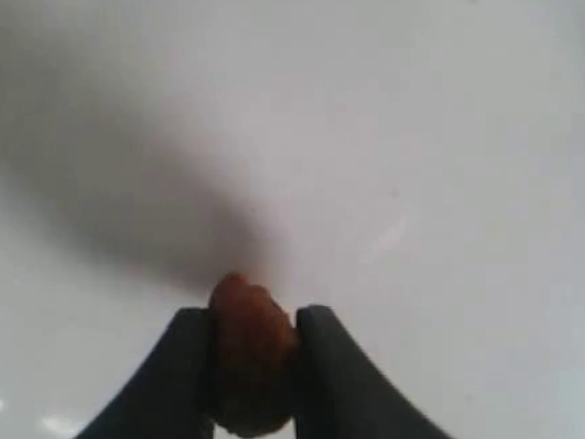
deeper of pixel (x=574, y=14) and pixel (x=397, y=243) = pixel (x=397, y=243)
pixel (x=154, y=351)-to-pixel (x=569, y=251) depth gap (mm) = 28
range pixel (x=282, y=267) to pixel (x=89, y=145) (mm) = 44
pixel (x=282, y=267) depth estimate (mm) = 131
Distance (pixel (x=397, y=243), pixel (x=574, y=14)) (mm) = 49
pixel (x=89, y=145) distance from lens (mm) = 119
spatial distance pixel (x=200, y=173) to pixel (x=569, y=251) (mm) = 70
